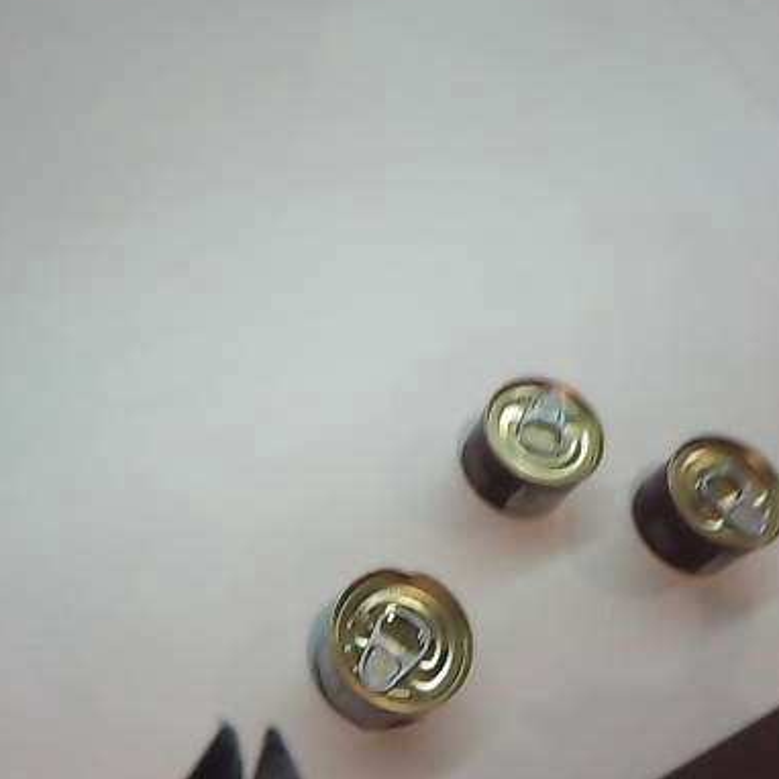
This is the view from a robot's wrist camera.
Query: With respect to the gripper, is the red can at (394, 645) located on the left or on the right?
Result: Right
Query: What is the depth gap between the gripper fingertips and the red can at (394, 645), along the approach direction only? A rough figure will do.
Result: 187 mm
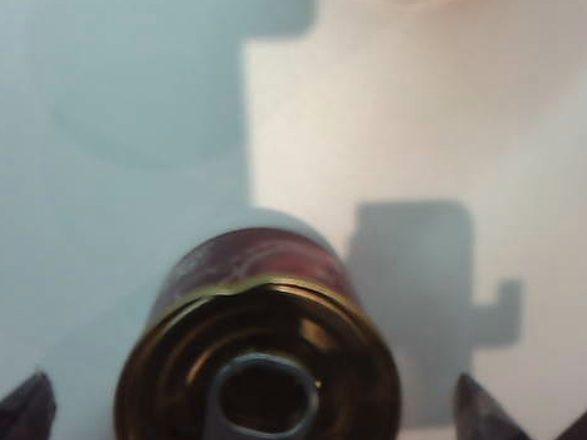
Query: What is the depth gap between the gripper fingertips and the red can at (258, 365), along the approach direction only? A rough figure will do.
Result: 11 mm
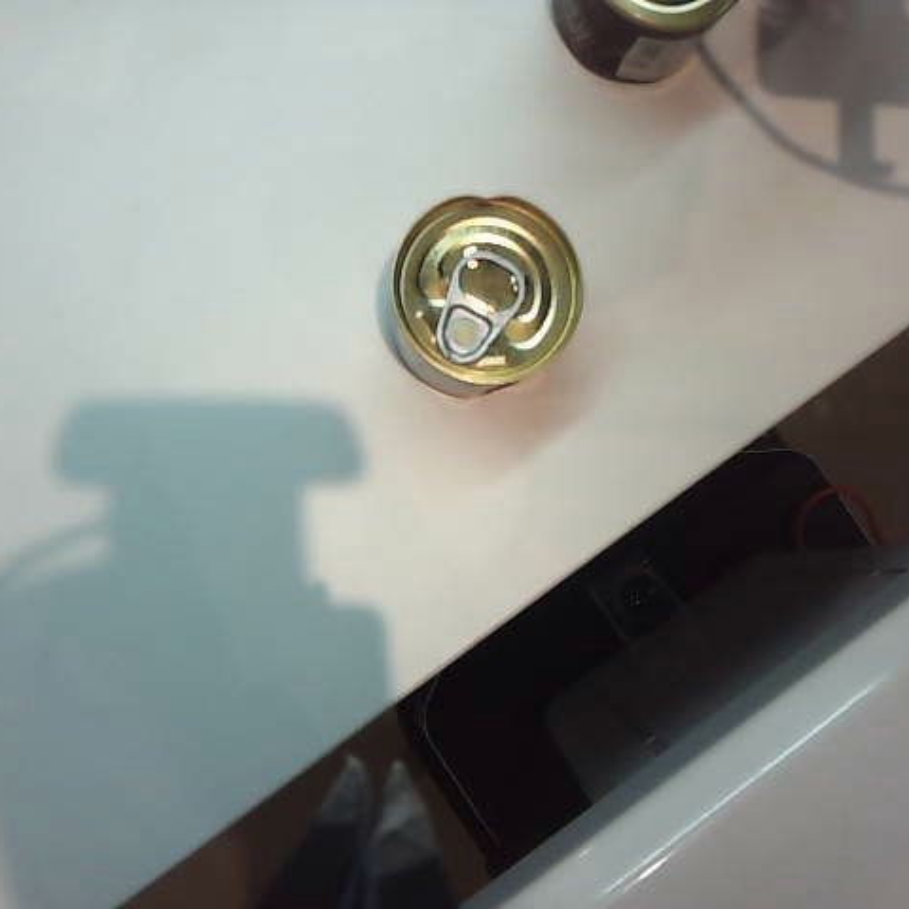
Query: What is the depth gap between the gripper fingertips and the red can, along the approach direction only? A rough figure will do.
Result: 170 mm
